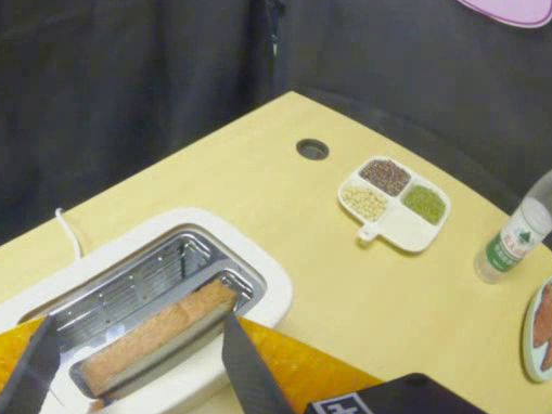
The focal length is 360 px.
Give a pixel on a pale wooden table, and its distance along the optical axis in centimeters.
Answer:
(371, 302), 40.4 centimeters

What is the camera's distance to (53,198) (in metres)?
0.661

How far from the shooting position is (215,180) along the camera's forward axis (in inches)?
20.25

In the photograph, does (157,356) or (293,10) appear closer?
(157,356)

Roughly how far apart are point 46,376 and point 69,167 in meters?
0.674

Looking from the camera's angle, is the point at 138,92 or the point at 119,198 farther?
the point at 138,92

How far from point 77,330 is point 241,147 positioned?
448mm

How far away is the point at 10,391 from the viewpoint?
0.219ft

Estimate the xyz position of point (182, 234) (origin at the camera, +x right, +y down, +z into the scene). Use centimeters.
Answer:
(-6.3, 2.2, 23.8)

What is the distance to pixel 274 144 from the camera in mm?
596

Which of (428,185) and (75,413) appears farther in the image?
(428,185)

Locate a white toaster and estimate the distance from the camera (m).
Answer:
[256, 277], 0.220 m

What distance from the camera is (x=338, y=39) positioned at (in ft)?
2.222

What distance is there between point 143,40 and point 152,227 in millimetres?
559

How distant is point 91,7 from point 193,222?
550 mm

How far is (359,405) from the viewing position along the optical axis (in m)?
0.078

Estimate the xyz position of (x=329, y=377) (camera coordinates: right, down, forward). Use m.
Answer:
(0.022, 0.062, 0.103)

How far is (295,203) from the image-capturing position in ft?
1.650

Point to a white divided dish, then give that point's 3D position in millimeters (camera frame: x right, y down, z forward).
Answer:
[405,229], at (182, 36, 471)

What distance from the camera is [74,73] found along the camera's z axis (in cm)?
53.9
